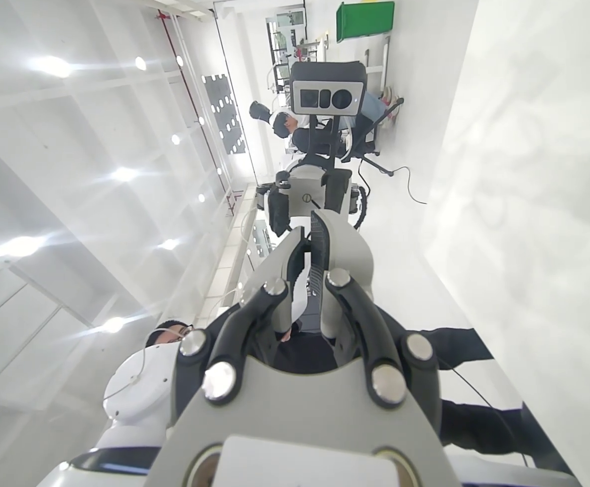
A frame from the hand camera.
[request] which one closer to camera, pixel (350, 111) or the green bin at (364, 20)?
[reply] pixel (350, 111)
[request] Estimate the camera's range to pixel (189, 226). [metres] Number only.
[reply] 5.49
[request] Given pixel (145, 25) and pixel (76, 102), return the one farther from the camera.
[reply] pixel (145, 25)
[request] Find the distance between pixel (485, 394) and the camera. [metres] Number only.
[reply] 1.32
